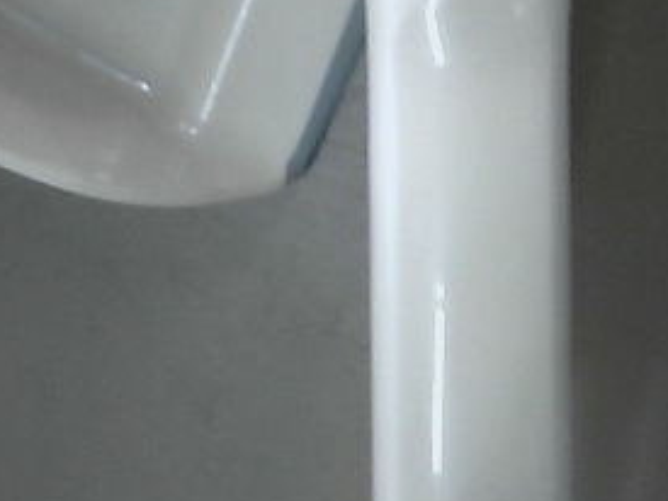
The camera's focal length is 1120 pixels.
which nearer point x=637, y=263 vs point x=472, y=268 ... Point x=472, y=268
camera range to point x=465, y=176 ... 11.9 centimetres
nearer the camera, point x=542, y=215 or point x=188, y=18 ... Point x=542, y=215
